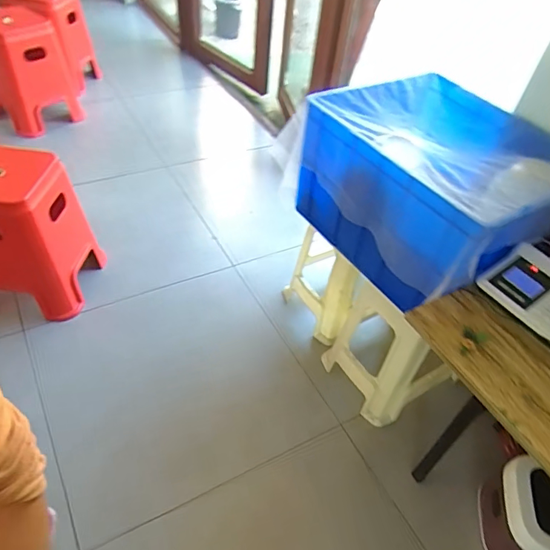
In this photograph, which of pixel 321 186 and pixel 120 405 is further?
pixel 120 405

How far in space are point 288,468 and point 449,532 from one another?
1.547 ft

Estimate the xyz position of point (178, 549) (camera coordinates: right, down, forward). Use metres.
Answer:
(-0.250, 0.714, 1.085)

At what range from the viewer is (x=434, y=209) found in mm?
911

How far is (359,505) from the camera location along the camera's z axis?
121.3cm

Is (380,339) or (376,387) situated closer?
(376,387)

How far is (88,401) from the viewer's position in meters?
1.410

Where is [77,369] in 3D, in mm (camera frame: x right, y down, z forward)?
(-668, 323, 1480)

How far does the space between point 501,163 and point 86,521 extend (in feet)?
4.557

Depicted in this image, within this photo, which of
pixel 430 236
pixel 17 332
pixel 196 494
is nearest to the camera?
pixel 430 236

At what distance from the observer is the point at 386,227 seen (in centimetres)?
106.4

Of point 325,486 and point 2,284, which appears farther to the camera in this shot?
point 2,284

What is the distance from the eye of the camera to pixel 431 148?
3.927ft

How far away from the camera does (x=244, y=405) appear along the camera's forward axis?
4.597 ft

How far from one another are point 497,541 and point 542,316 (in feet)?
2.121

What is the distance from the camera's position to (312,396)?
4.616 ft

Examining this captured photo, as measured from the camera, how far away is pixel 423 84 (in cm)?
126.3

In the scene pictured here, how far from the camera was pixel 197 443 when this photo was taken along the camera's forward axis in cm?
130.3

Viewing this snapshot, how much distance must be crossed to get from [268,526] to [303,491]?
0.135 metres

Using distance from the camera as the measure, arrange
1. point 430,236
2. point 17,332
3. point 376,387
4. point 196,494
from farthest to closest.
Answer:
point 17,332
point 376,387
point 196,494
point 430,236

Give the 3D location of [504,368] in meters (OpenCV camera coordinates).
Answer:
(0.431, 0.177, 0.813)

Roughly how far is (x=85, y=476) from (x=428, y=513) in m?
0.976

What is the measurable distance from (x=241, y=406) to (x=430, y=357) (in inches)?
24.15
